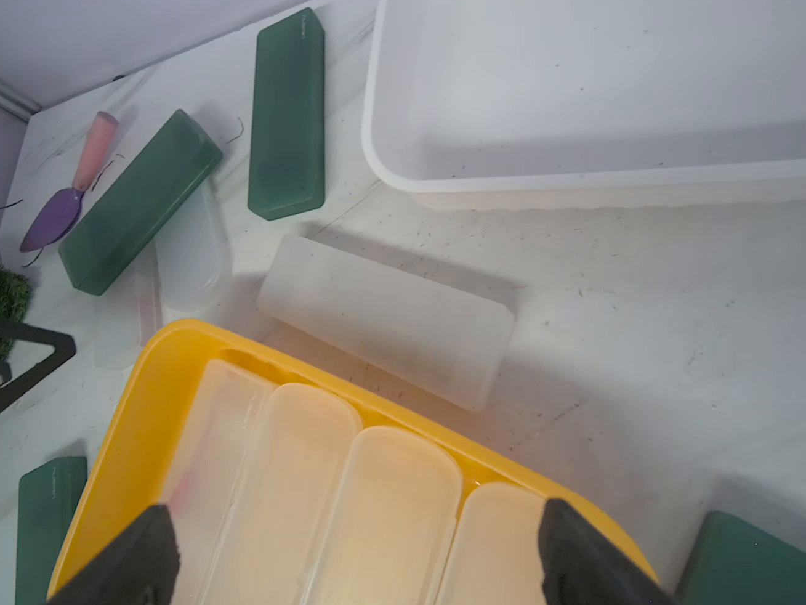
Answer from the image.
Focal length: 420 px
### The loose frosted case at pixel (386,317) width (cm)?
around 6.5 centimetres

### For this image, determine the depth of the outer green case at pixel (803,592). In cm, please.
around 18.1 centimetres

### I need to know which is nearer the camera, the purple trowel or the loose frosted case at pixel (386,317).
the loose frosted case

